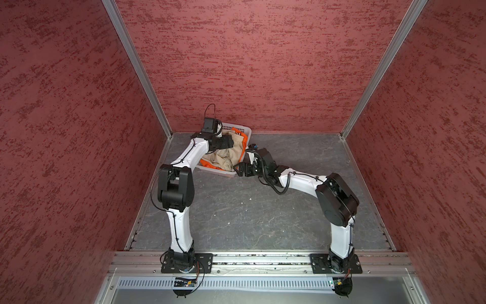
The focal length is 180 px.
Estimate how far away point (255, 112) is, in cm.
113.2
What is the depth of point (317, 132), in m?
1.268
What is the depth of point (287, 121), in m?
1.202
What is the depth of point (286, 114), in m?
1.158
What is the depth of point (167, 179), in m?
0.539
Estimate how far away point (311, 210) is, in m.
0.904
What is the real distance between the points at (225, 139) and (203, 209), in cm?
36.0
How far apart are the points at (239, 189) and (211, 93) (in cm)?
55.6
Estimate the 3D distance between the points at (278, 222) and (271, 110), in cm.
64.5
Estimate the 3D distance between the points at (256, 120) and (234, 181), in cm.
42.6
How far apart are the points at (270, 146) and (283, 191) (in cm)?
57.4
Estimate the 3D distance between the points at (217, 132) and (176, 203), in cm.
39.5
